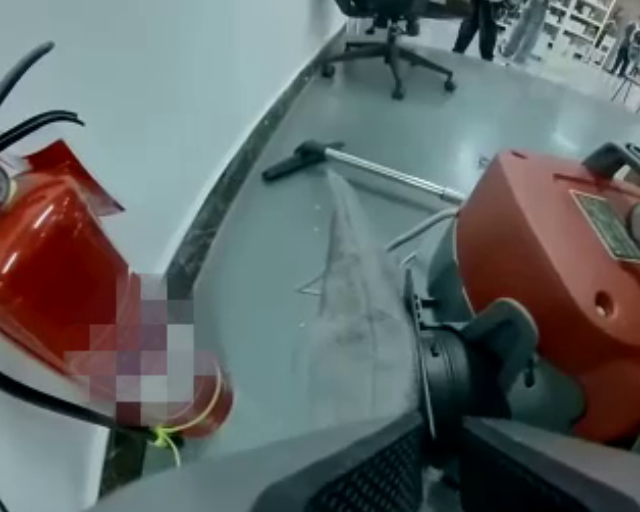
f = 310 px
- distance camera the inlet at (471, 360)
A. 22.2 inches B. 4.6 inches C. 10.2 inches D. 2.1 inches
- B
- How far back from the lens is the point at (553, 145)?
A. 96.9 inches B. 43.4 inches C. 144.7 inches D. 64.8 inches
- B
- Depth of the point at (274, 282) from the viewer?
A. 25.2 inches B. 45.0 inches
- A
